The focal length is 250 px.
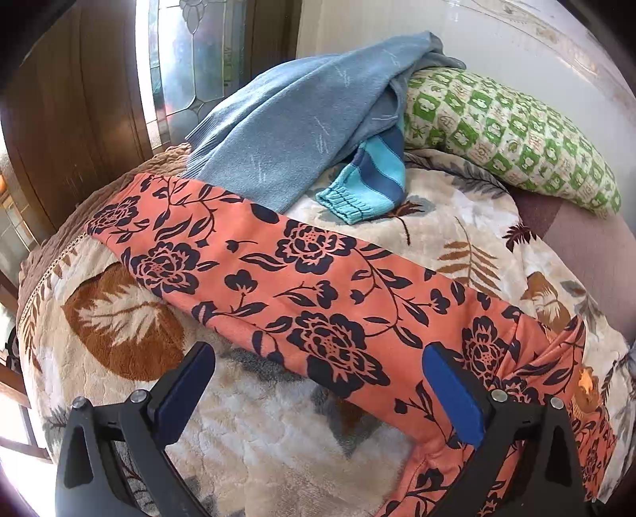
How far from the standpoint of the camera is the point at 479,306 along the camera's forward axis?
0.668 feet

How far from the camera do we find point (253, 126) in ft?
0.885

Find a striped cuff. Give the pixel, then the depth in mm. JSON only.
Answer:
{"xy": [372, 180], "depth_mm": 295}

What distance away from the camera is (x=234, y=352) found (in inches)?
6.26

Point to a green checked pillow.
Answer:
(509, 131)

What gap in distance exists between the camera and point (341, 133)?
28.6cm

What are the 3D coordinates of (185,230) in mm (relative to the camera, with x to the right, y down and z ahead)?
(-127, -42, 209)

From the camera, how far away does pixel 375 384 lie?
0.131 meters

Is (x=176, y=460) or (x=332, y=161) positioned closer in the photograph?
(x=176, y=460)

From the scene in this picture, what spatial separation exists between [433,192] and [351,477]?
0.343 meters

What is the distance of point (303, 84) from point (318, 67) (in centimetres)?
6.2

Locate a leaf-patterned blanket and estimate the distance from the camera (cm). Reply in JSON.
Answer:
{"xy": [119, 318], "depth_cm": 15.1}

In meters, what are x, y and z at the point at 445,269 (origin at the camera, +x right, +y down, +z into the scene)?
(0.139, -0.004, 0.238)

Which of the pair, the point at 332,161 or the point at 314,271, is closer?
the point at 314,271

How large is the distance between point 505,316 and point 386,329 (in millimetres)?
142

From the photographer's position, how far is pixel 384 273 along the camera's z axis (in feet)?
0.704

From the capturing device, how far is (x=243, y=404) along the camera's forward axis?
0.135m

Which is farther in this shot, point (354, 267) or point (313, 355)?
point (354, 267)

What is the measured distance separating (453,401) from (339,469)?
8.6 cm

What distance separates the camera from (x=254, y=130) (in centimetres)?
27.1
